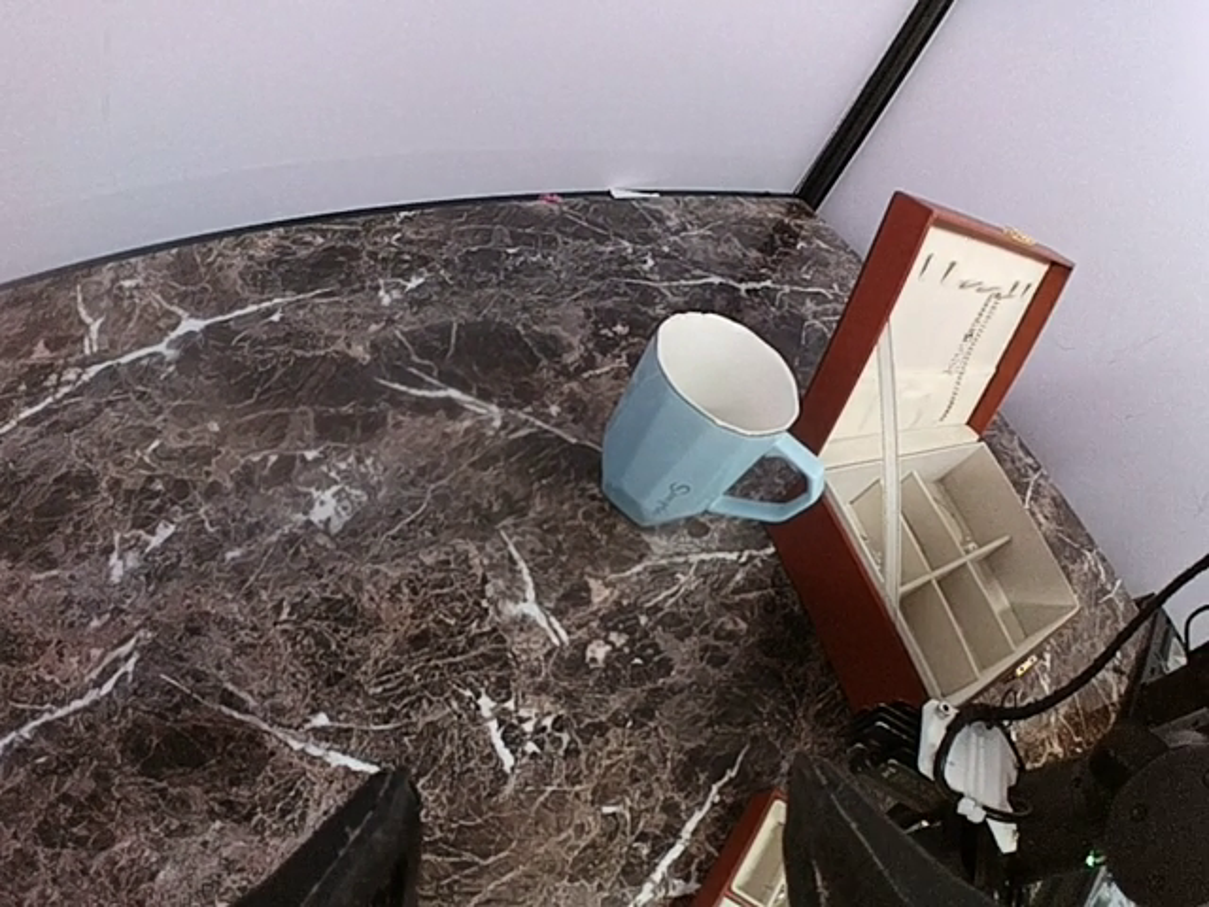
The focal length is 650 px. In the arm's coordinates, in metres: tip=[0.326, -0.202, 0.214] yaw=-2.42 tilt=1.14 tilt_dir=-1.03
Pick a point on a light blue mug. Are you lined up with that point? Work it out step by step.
Light blue mug: pixel (724, 395)
Where the gripper would land if it went straight down: (435, 859)
Offset right in the picture ≈ 0.117 m
Offset up in the picture ≈ 0.231 m
Picture right, in the arm's axes = (cos(yaw), sin(yaw)) = (cos(-2.42), sin(-2.42)) = (-0.751, -0.661)
Picture up, in the arm's axes = (-sin(yaw), cos(yaw)) = (0.661, -0.751)
Move = offset right × picture right + offset up × picture up = 0.117 × (-0.751, -0.661) + 0.231 × (0.661, -0.751) = (0.065, -0.251) m
Goal = tip + move = (0.326, -0.202) + (0.065, -0.251) = (0.391, -0.453) m
Distance to move = √(0.065² + (-0.251)²) = 0.259 m
Lined up (within 0.02 m)? 0.259 ≥ 0.02, so no
